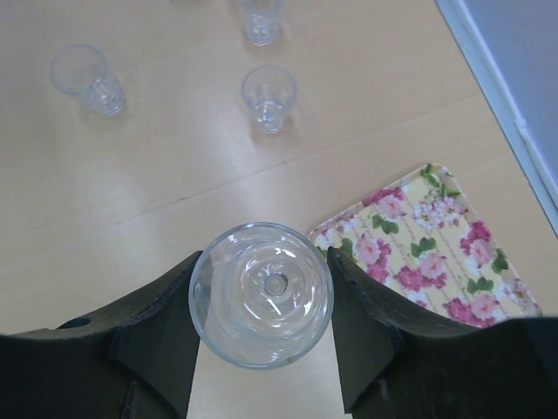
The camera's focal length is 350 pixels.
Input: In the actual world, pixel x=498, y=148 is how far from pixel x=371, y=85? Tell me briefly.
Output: approx 0.19 meters
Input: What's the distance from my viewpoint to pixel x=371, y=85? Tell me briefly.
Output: 0.48 meters or so.
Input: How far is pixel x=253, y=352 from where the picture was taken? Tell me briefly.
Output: The camera is 0.13 meters from pixel x=253, y=352.
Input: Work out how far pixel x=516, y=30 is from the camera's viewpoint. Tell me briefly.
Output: Roughly 0.45 meters from the viewpoint.
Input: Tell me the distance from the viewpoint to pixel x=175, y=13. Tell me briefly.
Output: About 0.49 meters.
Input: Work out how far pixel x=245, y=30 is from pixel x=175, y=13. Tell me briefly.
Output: Best guess: 0.10 meters.
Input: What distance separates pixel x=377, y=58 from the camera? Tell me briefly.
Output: It's about 0.49 meters away.
